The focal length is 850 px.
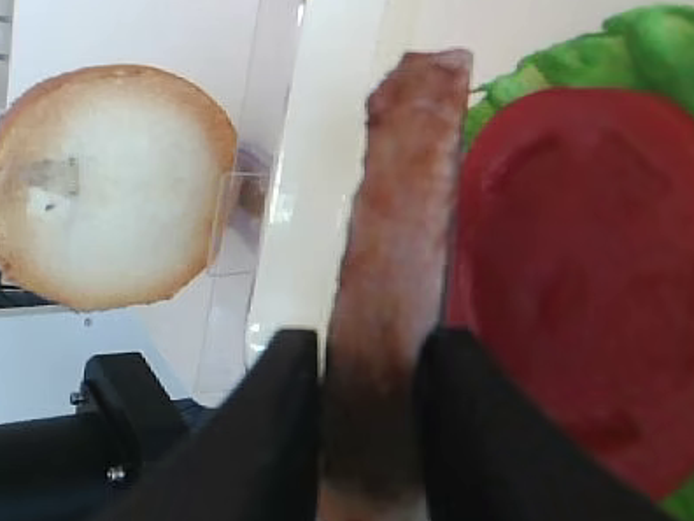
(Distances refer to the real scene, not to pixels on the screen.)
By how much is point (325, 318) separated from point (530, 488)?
0.767 ft

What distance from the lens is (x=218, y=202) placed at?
33.6 centimetres

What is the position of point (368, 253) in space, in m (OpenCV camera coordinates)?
(0.003, -0.001, 0.108)

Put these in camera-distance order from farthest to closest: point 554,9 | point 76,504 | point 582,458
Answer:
point 76,504 → point 554,9 → point 582,458

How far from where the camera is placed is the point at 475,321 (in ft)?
0.628

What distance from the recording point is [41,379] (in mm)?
972

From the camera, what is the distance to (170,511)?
76 mm

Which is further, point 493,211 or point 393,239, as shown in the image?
point 493,211

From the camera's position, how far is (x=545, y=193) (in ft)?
0.571

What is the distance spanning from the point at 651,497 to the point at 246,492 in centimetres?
10.4

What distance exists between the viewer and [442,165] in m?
0.108

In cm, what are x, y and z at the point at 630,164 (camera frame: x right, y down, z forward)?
(5.3, -1.8, 15.8)

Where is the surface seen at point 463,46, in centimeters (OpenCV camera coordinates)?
(3.3, -6.0, 23.7)

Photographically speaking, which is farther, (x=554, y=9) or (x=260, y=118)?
(x=260, y=118)

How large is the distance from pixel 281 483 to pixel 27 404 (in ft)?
3.146

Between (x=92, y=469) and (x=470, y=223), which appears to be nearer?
(x=470, y=223)

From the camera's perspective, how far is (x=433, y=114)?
112mm

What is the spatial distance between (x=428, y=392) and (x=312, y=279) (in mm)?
192

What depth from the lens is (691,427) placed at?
150 millimetres

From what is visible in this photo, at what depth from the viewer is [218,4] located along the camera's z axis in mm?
370

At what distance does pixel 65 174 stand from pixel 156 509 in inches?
9.67

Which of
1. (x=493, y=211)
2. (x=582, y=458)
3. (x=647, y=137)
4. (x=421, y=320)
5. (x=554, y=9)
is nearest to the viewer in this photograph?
(x=582, y=458)

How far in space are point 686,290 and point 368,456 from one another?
2.81 inches
